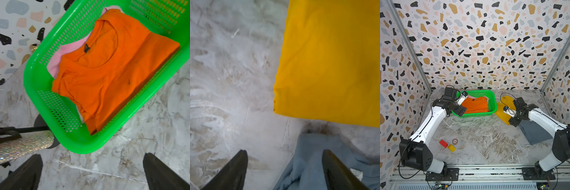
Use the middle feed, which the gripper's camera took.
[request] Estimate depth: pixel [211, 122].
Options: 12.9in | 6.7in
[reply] 6.7in
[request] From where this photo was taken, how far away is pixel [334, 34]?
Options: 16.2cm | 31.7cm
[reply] 16.2cm
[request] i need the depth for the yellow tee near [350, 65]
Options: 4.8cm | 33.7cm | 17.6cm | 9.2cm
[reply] 17.6cm
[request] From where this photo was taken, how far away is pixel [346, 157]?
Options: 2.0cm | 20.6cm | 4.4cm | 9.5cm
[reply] 20.6cm
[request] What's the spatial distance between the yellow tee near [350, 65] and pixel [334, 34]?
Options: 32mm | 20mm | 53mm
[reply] 53mm
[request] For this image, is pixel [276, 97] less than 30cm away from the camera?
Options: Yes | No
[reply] Yes
